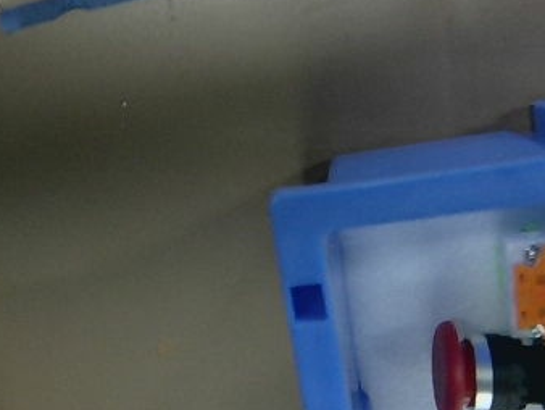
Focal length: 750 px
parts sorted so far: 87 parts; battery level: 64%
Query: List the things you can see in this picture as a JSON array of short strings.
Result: ["blue bin", "red push button", "orange and white part", "strip of blue tape", "grey-brown surface"]
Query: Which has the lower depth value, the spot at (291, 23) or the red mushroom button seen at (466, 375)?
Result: red mushroom button seen at (466, 375)
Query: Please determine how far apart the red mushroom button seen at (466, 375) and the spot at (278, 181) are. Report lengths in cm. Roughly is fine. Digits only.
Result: 11
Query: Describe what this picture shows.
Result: A blue bin with a pale inside sits on a plain grey-brown surface, holding a red push button and an orange and white part, with a blue strip near the top left corner.
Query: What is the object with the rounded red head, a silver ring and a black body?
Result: A push button
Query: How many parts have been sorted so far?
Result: So far, 87 parts have been sorted.
